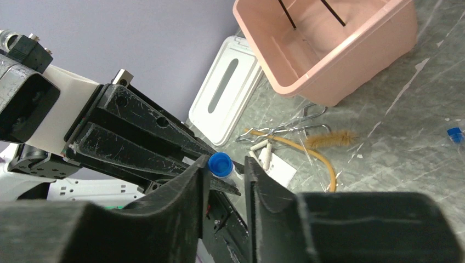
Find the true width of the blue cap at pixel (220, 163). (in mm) 14mm.
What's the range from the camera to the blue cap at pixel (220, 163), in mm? 131mm.
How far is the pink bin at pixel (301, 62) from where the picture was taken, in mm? 506mm.
